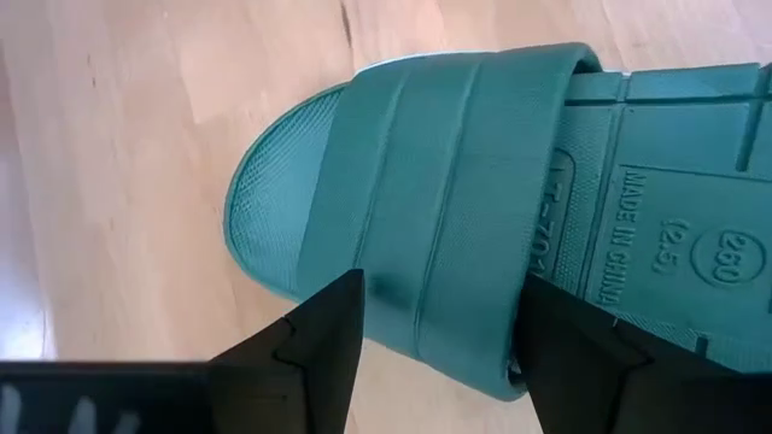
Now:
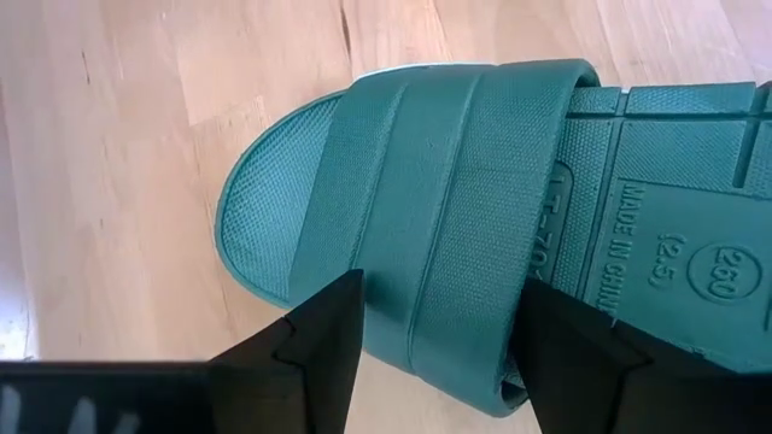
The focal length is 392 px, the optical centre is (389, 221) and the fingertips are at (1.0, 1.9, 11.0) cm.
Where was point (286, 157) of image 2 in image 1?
[291, 151]
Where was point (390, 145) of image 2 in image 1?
[392, 136]
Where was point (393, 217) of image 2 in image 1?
[397, 208]
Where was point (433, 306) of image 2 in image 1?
[438, 296]
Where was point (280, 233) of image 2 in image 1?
[287, 227]
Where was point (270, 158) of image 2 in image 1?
[275, 153]
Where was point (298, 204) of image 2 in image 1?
[304, 197]
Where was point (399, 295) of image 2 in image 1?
[404, 287]
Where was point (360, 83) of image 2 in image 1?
[361, 76]
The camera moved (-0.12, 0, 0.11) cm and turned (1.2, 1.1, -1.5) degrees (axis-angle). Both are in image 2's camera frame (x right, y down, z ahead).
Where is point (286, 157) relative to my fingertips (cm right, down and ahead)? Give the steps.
In image 1: (291, 151)
Lens distortion: small
Corrected for the turn = (291, 151) rotated by (-1.2, -1.1, 1.5) degrees = (285, 156)
Parallax in x = 285 - 286 = -1 px, too small to triangulate
Depth ≈ 16.3 cm
Right of the camera = (x - centre x) · depth / focal length = (286 - 389) · 16.3 / 392 = -4.3 cm
Down from the camera = (y - centre y) · depth / focal length = (157 - 221) · 16.3 / 392 = -2.7 cm
Offset = (right, down, depth) - fingertips = (-4.3, -2.7, 16.3) - (1.0, 1.9, 11.0) = (-5.3, -4.6, 5.3) cm
Between the fingers? no
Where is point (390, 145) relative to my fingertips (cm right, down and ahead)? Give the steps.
In image 1: (392, 136)
Lens distortion: small
Corrected for the turn = (392, 136) rotated by (-1.2, -1.1, 1.5) degrees = (387, 145)
Parallax in x = 387 - 390 = -3 px, too small to triangulate
Depth ≈ 11.6 cm
Right of the camera = (x - centre x) · depth / focal length = (390 - 389) · 11.6 / 392 = 0.0 cm
Down from the camera = (y - centre y) · depth / focal length = (145 - 221) · 11.6 / 392 = -2.2 cm
Offset = (right, down, depth) - fingertips = (0.0, -2.2, 11.6) - (1.0, 1.9, 11.0) = (-1.0, -4.1, 0.6) cm
Between the fingers? no
